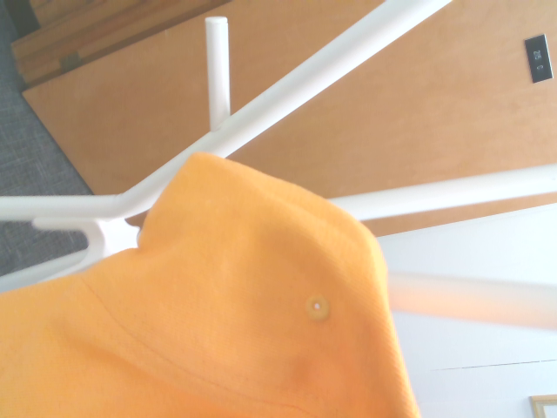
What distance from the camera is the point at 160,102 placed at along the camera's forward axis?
1.692 metres

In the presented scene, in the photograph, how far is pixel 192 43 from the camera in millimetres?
1570

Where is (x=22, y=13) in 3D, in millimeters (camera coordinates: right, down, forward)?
(-871, -646, 1802)

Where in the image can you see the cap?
[218,304]

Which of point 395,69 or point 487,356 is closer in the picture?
point 395,69

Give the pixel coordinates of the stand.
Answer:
(218,60)

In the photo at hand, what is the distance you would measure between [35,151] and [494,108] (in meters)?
1.464

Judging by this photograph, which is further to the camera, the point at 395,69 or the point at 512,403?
the point at 512,403

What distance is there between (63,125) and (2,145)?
0.214 meters

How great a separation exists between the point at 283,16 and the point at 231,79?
0.249m

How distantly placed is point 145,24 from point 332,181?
76.9 cm

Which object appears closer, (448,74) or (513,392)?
(448,74)

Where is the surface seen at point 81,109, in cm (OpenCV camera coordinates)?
(-66.0, -31.6, 177.2)

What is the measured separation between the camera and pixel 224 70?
0.306 m

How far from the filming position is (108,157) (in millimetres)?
1852

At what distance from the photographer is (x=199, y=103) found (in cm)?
166.4

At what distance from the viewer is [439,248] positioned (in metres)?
1.902

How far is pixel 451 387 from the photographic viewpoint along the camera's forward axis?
2166mm

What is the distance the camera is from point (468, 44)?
145.1cm
